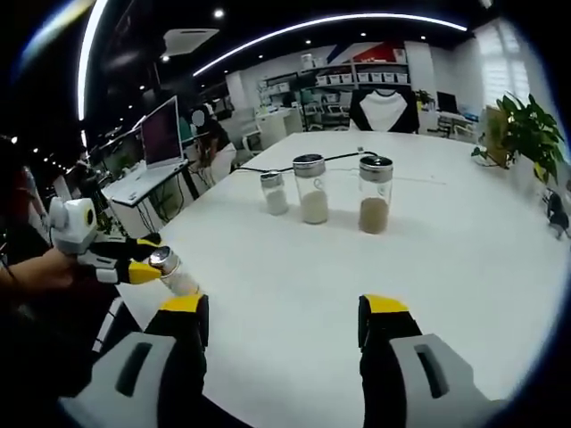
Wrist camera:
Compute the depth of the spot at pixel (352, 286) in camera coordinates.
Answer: Roughly 230 mm.
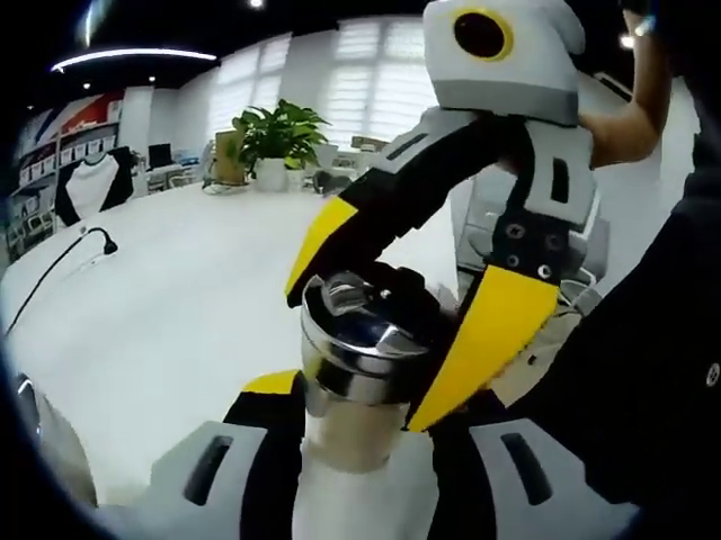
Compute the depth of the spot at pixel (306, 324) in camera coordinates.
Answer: Roughly 69 mm.
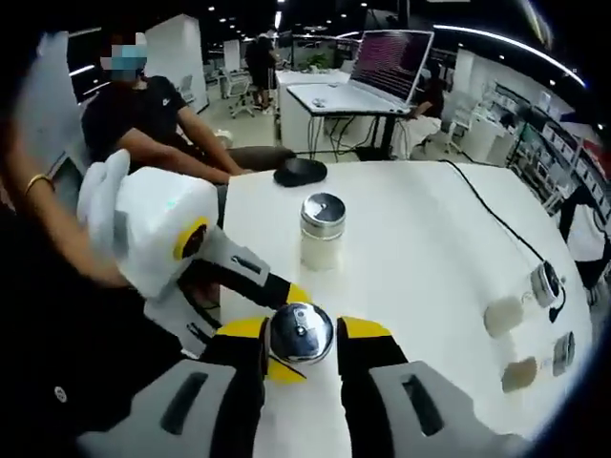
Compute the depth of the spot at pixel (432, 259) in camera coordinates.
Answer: Roughly 245 mm.
